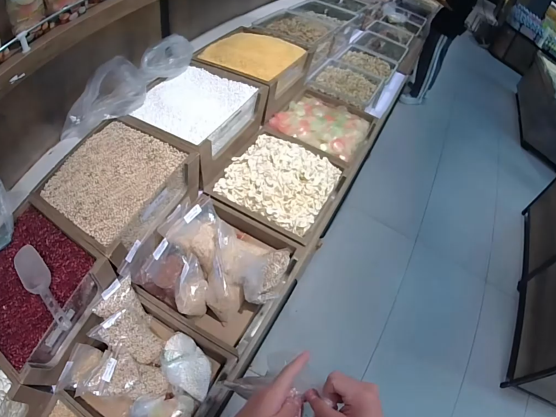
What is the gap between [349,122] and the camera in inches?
50.26

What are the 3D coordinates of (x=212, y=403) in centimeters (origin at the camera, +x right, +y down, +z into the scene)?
(-17.1, 48.8, 73.2)

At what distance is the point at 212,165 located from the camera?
95.5 centimetres

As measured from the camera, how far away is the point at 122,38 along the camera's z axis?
90.8 cm

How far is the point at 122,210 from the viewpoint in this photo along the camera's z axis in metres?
0.709

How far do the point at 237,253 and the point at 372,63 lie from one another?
1366mm

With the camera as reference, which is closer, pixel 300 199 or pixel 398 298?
pixel 300 199

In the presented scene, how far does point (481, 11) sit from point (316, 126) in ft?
24.258

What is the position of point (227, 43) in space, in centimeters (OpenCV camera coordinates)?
(-19.2, -61.8, 113.8)

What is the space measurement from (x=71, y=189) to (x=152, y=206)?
0.222 meters

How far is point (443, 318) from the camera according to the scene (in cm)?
181.1

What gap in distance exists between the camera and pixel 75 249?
2.159 feet

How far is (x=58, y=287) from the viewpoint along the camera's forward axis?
1.981 ft

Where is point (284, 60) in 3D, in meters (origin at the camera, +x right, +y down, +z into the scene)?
(0.021, -0.525, 1.109)

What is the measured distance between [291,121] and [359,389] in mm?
1030

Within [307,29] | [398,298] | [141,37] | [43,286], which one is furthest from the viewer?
[398,298]

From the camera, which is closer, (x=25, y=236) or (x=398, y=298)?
(x=25, y=236)

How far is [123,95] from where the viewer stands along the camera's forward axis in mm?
926

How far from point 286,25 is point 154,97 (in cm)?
82.8

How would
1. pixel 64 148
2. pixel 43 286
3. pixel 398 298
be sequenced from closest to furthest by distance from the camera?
pixel 43 286, pixel 64 148, pixel 398 298

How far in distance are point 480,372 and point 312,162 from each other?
1714 millimetres

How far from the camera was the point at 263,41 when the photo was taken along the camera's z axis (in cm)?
118.5

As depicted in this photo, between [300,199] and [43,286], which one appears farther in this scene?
[300,199]
